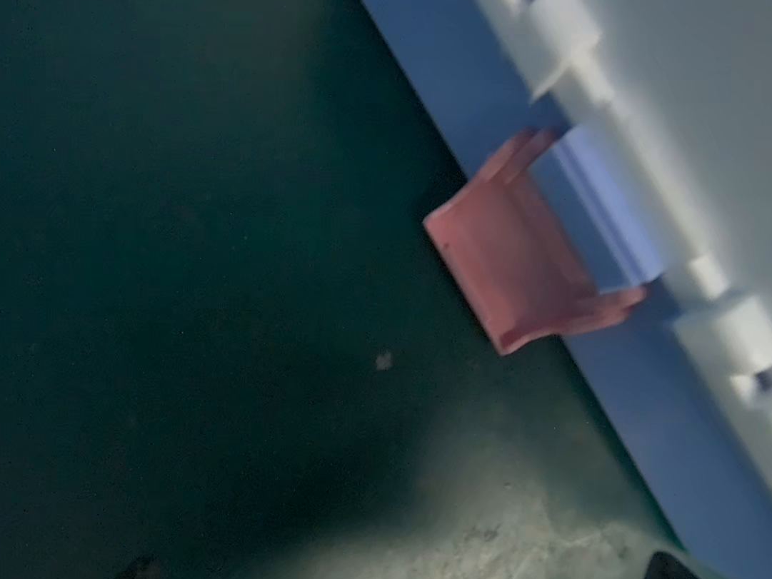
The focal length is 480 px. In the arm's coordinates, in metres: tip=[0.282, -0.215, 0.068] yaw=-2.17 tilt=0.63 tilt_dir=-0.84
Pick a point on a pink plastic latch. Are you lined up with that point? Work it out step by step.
Pink plastic latch: at (499, 237)
Where the gripper would land if it went straight down: (367, 495)
Error right in the picture ~ 0.036 m
Error up in the picture ~ 0.070 m
Picture right, in the arm's axes = (cos(yaw), sin(yaw)) = (cos(-2.17), sin(-2.17)) = (-0.564, -0.826)
Picture up, in the arm's axes = (-sin(yaw), cos(yaw)) = (0.826, -0.564)
Move = error right * picture right + error up * picture up = 0.036 * (-0.564, -0.826) + 0.070 * (0.826, -0.564) = (0.038, -0.069) m
New position = tip + move = (0.282, -0.215) + (0.038, -0.069) = (0.320, -0.284) m
Distance to move = sqrt(0.038**2 + (-0.069)**2) = 0.079 m
Lined up (within 0.02 m)? 0.079 >= 0.02, so no
